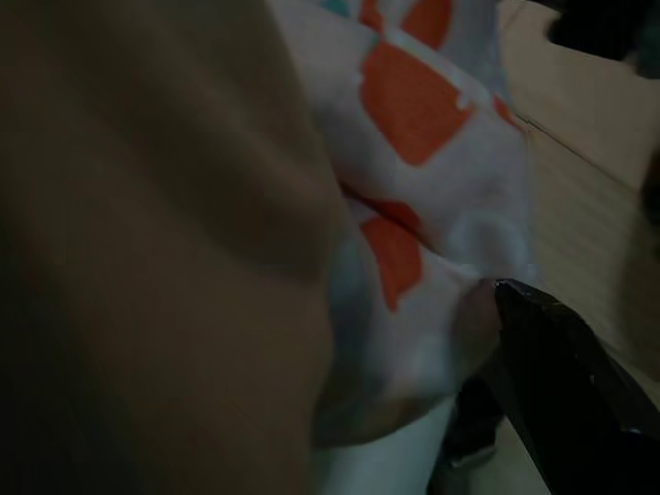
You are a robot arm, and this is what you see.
> how far apart the surface at [366, 374] and the surface at [618, 257]
Measure in cm. Answer in JSON.
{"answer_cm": 93.9}
> Guess how far the surface at [389, 312] is from the lens. Measure in cm. Answer in JSON.
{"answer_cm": 9.4}
> Tell me if the surface at [366, 374] is beyond 7 cm from the camera. Answer in JSON.
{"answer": true}
> Tell me the distance between the surface at [510, 303] and the surface at [590, 382]. Measure in cm. Answer in JSON.
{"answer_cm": 3.1}
